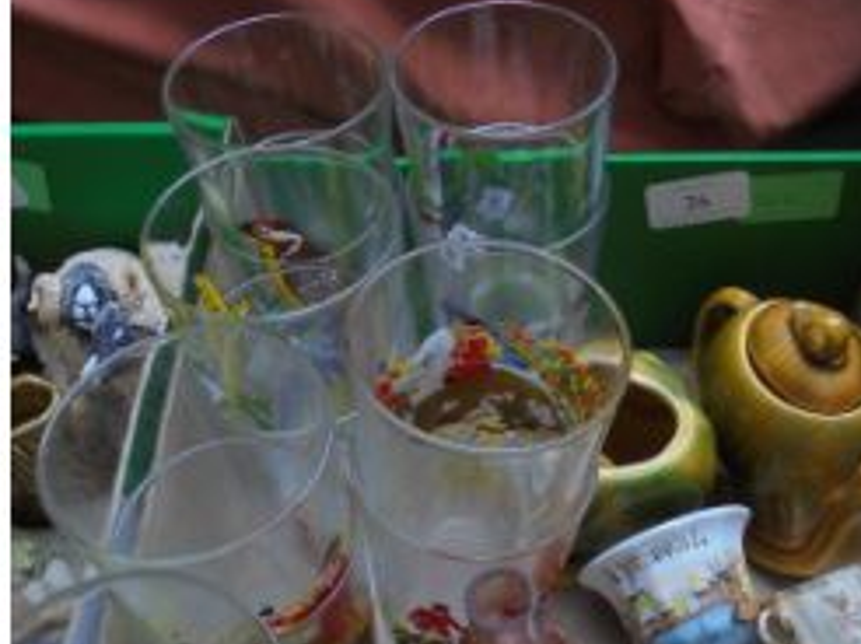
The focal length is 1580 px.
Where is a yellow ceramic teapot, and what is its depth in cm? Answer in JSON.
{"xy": [803, 428], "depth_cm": 53.8}
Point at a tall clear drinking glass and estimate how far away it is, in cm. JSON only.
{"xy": [474, 428], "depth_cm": 49.3}
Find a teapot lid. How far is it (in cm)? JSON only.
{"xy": [810, 358], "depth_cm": 54.4}
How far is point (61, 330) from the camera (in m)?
0.601
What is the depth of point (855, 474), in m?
0.542
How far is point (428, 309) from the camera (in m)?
0.500
